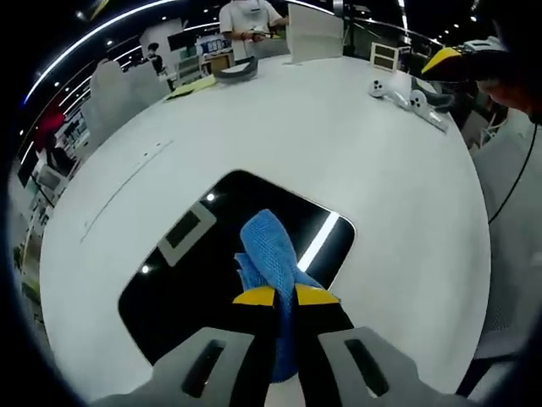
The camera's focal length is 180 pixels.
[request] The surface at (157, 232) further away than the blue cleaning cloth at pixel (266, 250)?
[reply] yes
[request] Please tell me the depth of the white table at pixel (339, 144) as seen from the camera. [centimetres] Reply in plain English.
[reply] Looking through the camera, the white table at pixel (339, 144) is about 23.2 centimetres away.
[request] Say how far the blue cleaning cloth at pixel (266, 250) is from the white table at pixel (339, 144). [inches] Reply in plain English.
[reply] Taking depth into account, the blue cleaning cloth at pixel (266, 250) and the white table at pixel (339, 144) are 7.5 inches apart.
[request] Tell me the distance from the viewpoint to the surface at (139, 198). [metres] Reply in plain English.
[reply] The range from the camera to the surface at (139, 198) is 0.206 metres.
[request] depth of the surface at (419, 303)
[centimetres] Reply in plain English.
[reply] Relative to the camera, the surface at (419, 303) sits at a depth of 10.5 centimetres.
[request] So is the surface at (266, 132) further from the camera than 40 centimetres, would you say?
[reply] no
